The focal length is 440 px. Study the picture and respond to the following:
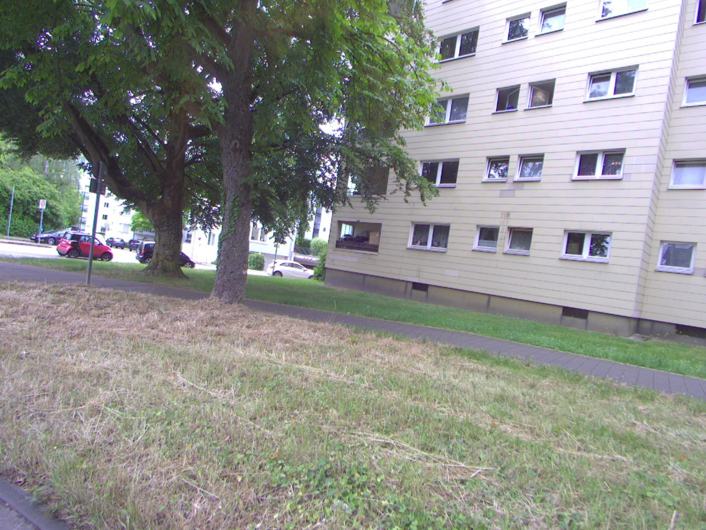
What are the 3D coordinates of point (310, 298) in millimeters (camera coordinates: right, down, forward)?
(-1439, 1104, 14602)

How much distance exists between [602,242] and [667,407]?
1094cm

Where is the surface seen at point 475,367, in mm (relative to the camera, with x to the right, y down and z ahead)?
(1641, 1334, 5931)

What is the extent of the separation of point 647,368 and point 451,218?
10461 mm

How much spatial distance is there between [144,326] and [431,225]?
48.8 feet

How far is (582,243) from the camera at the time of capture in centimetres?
1891

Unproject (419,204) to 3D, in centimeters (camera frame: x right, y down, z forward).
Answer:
(291, -256, 1939)

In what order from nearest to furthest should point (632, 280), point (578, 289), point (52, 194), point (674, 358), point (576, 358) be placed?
point (576, 358) < point (674, 358) < point (632, 280) < point (578, 289) < point (52, 194)

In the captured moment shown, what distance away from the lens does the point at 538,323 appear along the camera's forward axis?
1478 centimetres

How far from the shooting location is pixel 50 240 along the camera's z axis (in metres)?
35.5

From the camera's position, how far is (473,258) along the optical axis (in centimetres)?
1759

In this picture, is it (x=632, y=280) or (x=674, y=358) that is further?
(x=632, y=280)

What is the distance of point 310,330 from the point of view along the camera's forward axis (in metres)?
6.91

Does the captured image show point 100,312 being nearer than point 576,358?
Yes

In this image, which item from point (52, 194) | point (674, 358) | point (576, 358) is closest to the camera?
point (576, 358)

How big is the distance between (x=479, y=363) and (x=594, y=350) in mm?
4303

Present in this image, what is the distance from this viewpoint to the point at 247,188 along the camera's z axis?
789 centimetres

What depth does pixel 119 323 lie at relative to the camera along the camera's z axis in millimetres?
5943

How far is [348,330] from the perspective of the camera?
7629 mm

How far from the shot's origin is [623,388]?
608 centimetres

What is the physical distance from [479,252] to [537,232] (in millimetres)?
2257

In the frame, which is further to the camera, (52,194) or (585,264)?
(52,194)

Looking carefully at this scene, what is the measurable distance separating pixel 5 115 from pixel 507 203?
57.9 feet
